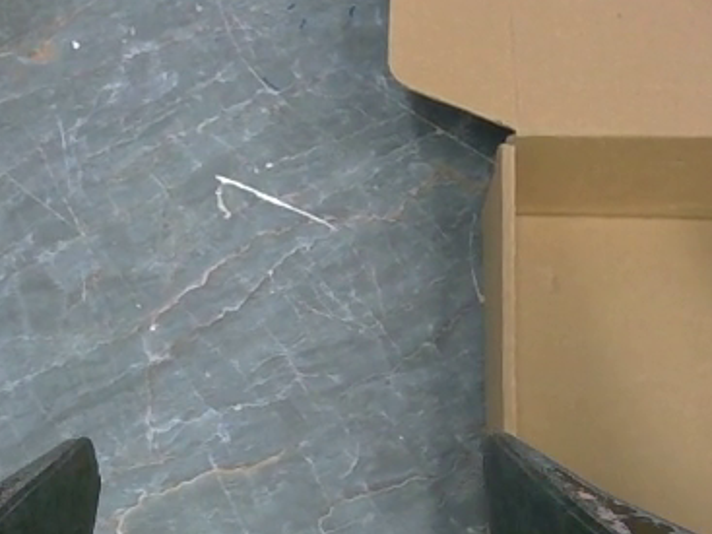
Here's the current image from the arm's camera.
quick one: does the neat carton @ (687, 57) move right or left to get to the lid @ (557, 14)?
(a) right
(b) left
(b) left
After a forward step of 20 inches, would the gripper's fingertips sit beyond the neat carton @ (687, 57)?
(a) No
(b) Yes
(b) Yes
